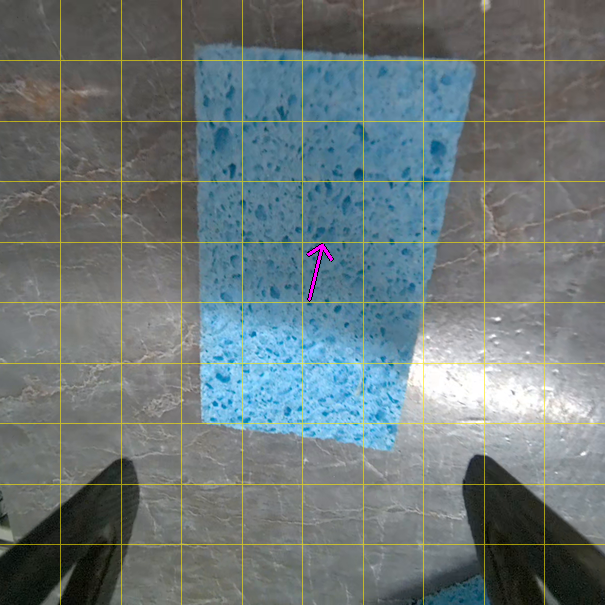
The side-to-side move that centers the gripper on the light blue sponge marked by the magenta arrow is 0.008 metres to the right.
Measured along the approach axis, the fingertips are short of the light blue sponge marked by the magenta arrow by 0.040 metres.
